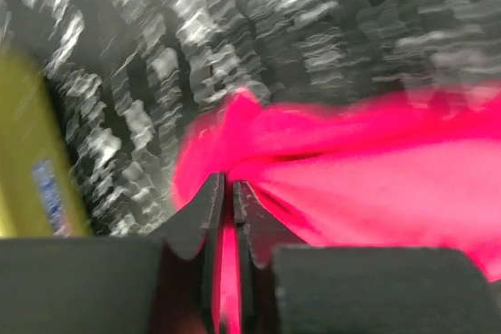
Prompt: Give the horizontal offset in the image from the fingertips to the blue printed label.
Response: That's 193 millimetres left.

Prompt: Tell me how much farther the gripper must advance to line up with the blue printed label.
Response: It's 118 millimetres.

